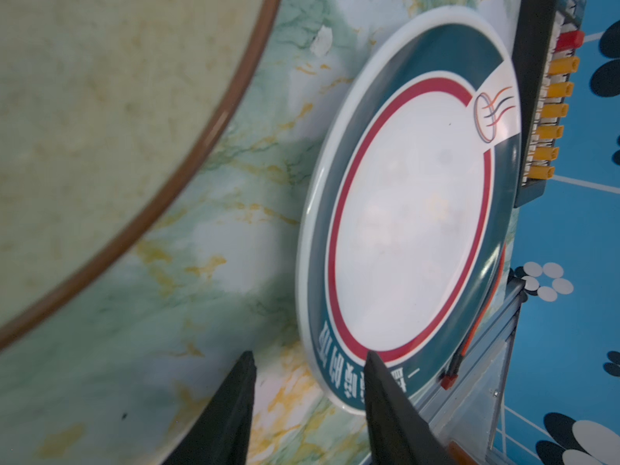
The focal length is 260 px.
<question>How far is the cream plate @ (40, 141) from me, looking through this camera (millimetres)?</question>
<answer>Approximately 50 mm</answer>
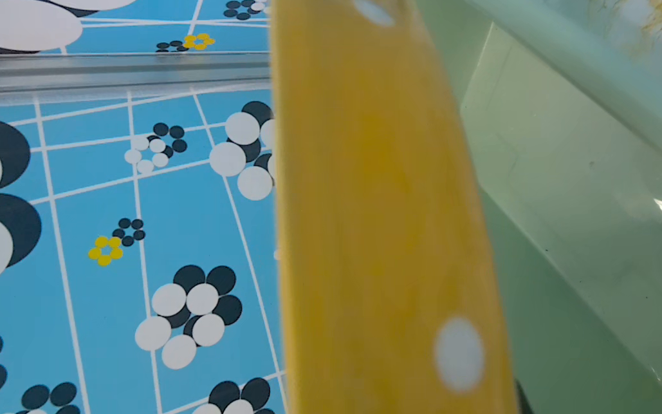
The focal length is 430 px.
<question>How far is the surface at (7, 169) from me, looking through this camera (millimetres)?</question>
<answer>Approximately 556 mm</answer>
